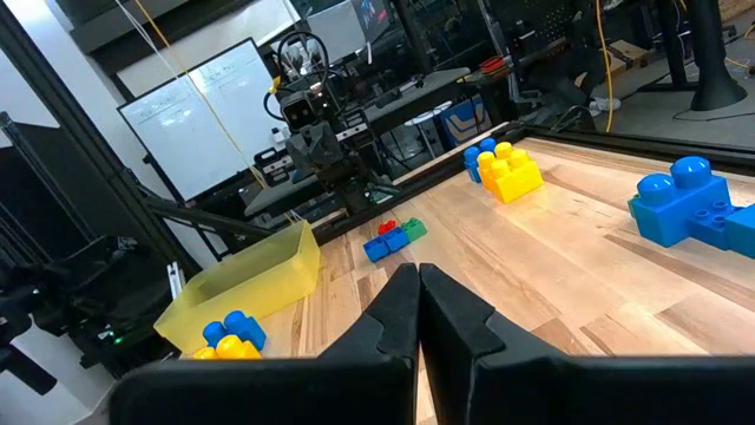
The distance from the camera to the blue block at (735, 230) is 28.0 cm.
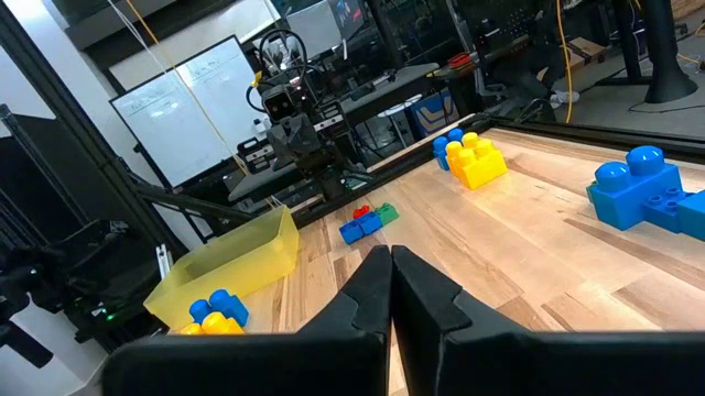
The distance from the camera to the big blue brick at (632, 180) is 31.8 cm.
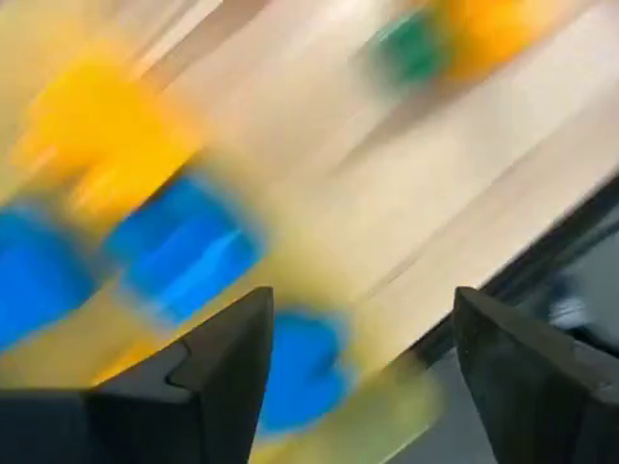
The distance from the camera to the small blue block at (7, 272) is 20.0 cm.
